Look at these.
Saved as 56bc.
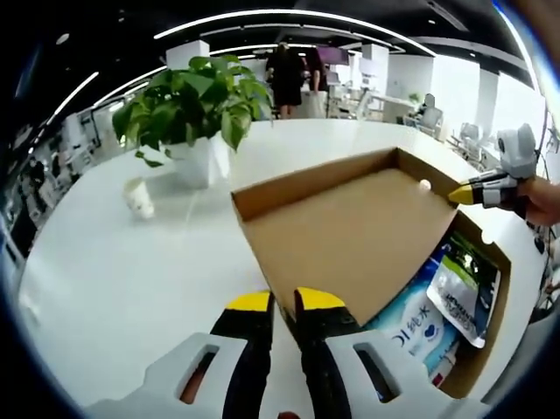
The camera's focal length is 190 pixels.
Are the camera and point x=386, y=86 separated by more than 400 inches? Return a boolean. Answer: False
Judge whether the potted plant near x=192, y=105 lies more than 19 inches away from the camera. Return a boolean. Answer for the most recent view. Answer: False
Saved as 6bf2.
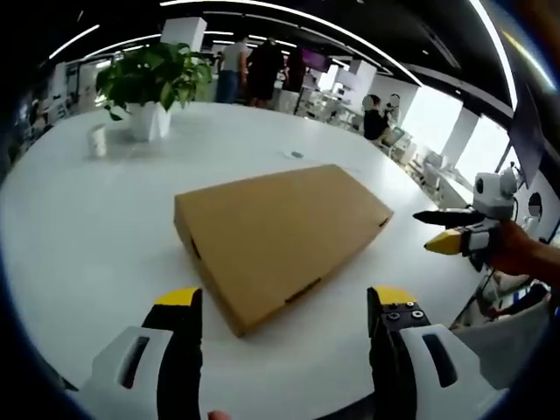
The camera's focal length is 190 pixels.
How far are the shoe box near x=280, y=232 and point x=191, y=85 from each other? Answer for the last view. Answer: That's roughly 19.9 inches.
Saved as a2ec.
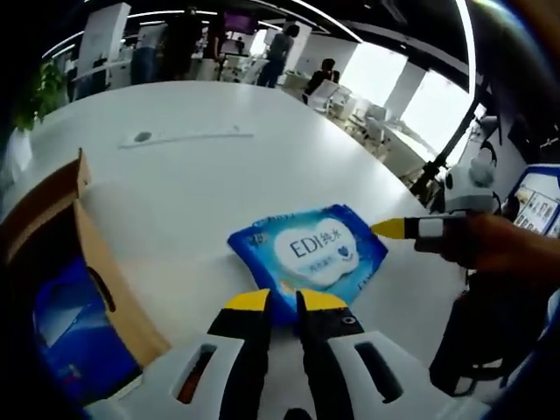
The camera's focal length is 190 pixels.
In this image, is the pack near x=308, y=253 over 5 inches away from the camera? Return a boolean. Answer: True
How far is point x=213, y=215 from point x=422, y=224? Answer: Close to 10.2 inches.
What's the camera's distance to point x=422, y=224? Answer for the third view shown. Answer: Looks like 7.1 inches.
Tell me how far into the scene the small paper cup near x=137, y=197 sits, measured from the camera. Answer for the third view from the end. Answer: I'd estimate 11.6 inches.
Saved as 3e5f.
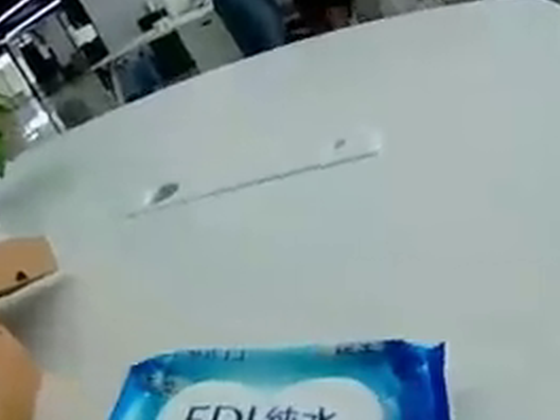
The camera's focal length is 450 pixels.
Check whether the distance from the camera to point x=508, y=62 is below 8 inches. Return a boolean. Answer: False
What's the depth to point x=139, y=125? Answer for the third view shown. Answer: Its depth is about 11.4 inches.
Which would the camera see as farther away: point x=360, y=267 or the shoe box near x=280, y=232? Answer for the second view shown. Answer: It's point x=360, y=267.
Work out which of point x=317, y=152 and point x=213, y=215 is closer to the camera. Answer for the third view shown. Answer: Point x=213, y=215, by the look of it.
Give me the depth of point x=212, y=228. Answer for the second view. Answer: About 6.4 inches.
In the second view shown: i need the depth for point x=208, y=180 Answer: Approximately 14.1 inches.
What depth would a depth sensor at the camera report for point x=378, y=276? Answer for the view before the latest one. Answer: Looks like 9.3 inches.
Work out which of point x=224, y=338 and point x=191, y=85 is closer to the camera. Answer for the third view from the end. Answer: Point x=224, y=338 is closer to the camera.
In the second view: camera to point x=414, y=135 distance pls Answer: It's about 160.4 inches away.
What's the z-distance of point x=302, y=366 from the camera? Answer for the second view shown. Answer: Roughly 6.2 inches.
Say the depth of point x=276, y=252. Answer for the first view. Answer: 6.6 inches, roughly.
